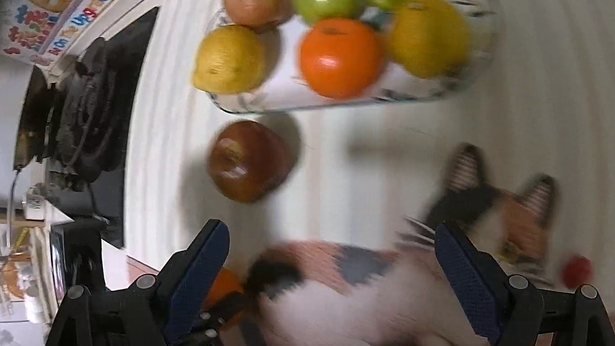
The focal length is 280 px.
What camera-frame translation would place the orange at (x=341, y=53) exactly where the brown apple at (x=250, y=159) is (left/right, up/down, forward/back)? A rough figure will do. left 63 millimetres, down 69 millimetres and forward 18 millimetres
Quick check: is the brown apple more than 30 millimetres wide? yes
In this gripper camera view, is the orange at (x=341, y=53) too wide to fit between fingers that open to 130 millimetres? no
